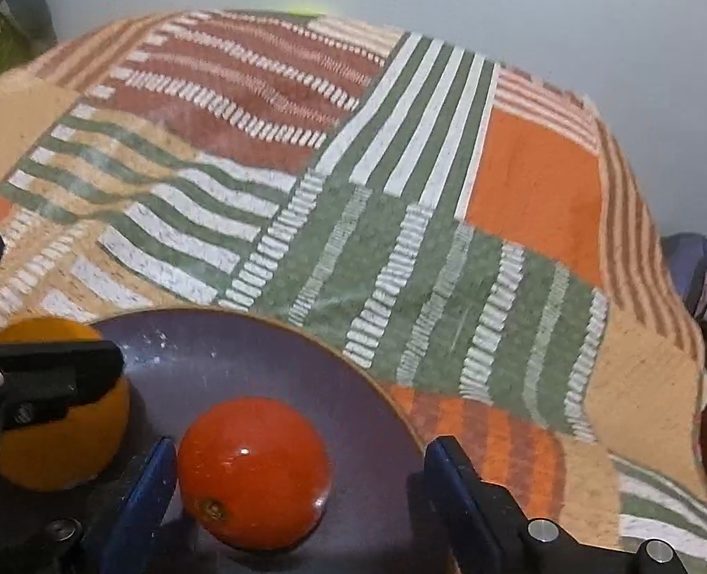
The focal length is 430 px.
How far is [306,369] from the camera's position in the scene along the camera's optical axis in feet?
0.534

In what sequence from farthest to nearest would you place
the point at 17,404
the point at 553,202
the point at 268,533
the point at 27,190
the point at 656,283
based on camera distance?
the point at 656,283 > the point at 553,202 > the point at 27,190 > the point at 268,533 > the point at 17,404

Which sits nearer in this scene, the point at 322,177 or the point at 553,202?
the point at 322,177

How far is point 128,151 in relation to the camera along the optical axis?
0.856 feet

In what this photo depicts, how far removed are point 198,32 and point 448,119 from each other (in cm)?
23.1

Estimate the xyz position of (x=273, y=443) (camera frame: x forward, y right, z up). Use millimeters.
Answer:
(115, -22, -44)

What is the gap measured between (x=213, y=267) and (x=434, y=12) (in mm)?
997

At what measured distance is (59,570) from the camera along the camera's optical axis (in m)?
0.051

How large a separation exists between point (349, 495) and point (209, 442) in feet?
0.172

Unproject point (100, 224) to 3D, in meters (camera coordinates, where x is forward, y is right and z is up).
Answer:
(0.213, -0.140, 0.039)

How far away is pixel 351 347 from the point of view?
221 mm

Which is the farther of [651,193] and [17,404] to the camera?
[651,193]

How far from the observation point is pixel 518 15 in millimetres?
860

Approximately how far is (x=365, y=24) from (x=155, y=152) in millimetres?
278

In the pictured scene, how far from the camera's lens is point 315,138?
0.300 m

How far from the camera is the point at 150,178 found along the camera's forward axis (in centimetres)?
26.0

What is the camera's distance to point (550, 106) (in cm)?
39.5

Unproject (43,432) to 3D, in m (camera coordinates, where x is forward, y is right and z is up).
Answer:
(0.100, -0.092, -0.041)

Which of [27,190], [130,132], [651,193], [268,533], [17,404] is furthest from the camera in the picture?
[651,193]

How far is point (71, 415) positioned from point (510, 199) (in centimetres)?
29.0

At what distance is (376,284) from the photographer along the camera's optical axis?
0.237 m

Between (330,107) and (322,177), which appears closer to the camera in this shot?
(322,177)

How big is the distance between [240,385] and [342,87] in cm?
28.2
